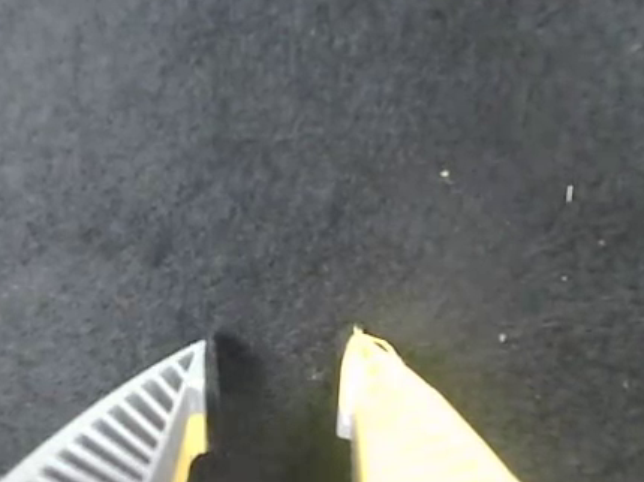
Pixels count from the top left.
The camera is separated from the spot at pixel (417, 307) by 15 cm.
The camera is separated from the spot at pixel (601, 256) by 15 cm.
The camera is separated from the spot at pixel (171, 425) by 11 cm.
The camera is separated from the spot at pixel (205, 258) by 15 cm.
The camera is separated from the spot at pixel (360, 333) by 15 cm.
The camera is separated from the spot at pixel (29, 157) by 14 cm.
